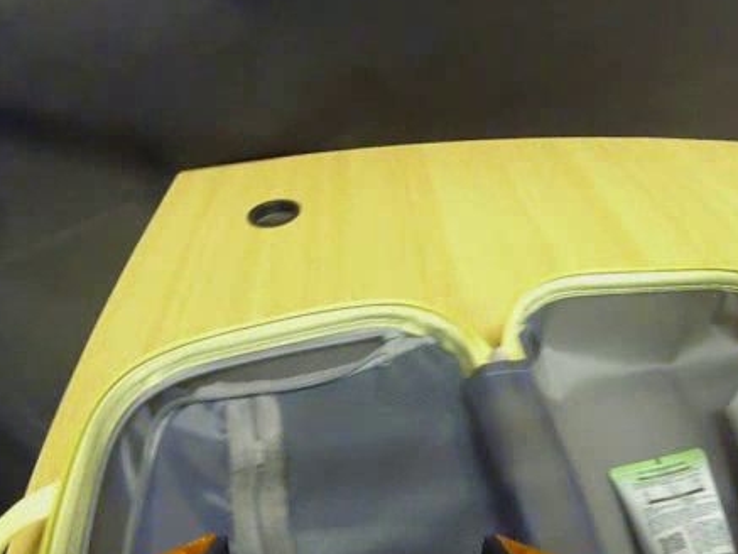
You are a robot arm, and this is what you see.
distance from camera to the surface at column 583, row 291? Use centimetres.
31.0 centimetres, roughly.
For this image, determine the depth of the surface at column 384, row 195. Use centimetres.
Around 57.7 centimetres.
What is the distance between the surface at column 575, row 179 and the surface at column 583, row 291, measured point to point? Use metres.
Close to 0.317 metres.
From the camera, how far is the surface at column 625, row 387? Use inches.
Close to 12.0 inches.
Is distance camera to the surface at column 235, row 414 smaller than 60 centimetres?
yes
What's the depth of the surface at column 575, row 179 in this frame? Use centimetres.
I'd say 57.5 centimetres.
